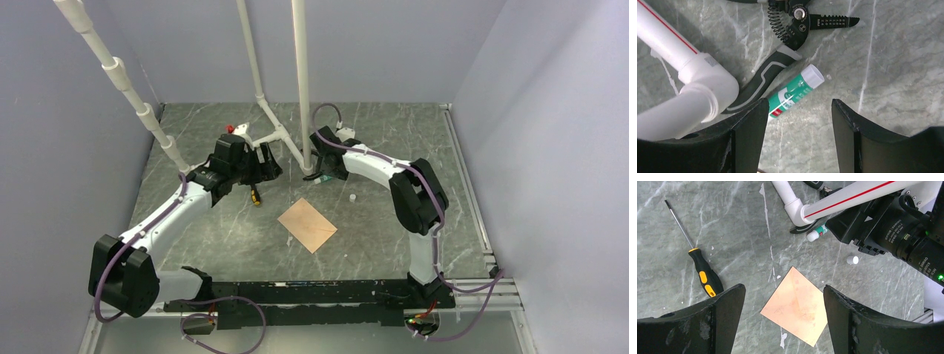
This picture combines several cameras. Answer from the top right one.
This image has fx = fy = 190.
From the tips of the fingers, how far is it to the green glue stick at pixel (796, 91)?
0.019m.
